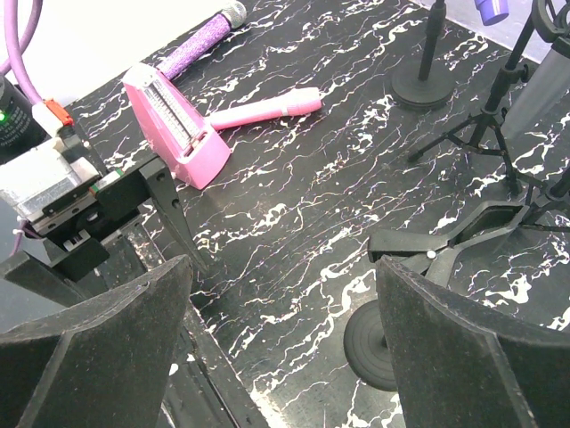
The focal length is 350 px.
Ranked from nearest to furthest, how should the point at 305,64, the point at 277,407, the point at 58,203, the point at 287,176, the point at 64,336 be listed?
the point at 64,336 < the point at 58,203 < the point at 277,407 < the point at 287,176 < the point at 305,64

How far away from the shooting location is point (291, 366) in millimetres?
448

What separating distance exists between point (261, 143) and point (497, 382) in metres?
0.59

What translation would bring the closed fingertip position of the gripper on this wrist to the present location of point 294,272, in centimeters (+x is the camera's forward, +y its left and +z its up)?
(35.6, -1.4, -5.9)

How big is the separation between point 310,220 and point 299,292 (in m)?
0.11

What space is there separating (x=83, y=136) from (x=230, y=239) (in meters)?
0.42

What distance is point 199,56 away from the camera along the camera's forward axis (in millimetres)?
753

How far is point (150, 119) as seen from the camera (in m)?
0.50

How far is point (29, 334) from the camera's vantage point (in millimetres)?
67

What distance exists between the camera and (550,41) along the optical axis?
25.4 centimetres

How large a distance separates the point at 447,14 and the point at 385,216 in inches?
18.41

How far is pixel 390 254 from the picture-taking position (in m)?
0.18

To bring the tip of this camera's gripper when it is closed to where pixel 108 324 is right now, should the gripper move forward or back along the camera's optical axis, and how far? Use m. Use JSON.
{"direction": "back", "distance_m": 0.069}

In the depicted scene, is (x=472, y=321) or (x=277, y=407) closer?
(x=472, y=321)

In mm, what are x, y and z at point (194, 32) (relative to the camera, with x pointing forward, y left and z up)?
(810, 213, 432)

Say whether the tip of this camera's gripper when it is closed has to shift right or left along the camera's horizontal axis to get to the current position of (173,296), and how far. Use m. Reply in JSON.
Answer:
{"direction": "left", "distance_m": 0.039}

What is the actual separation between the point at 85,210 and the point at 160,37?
26.82 inches

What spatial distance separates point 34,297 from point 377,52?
75.2 cm

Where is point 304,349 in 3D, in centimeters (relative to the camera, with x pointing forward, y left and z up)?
(45.4, -2.4, -17.2)

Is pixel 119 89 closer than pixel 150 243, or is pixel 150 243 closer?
pixel 150 243

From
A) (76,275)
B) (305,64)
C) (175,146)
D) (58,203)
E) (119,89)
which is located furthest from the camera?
(119,89)

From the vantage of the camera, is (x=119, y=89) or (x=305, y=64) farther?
(x=119, y=89)

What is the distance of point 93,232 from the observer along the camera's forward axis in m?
0.32

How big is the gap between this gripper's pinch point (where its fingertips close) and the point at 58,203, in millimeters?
205

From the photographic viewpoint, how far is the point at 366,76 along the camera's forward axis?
0.65m

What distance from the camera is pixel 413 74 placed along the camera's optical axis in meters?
0.61

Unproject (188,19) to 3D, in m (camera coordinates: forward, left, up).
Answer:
(0.836, 0.235, 0.479)
